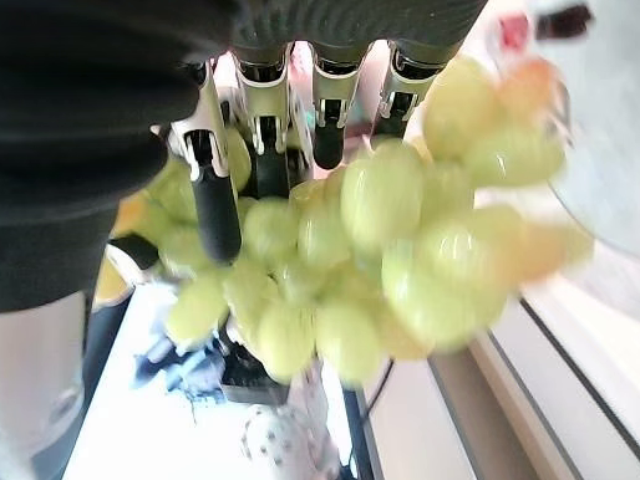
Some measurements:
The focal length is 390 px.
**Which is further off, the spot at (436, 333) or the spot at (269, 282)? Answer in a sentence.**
The spot at (269, 282) sits farther back.

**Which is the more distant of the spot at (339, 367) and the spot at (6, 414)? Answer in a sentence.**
The spot at (339, 367) is farther.

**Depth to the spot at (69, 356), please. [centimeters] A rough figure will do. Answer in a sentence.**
I'd estimate 7 centimeters.

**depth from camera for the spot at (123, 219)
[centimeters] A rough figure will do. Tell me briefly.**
Depth: 16 centimeters.

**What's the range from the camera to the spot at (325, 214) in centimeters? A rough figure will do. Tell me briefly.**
Close to 14 centimeters.

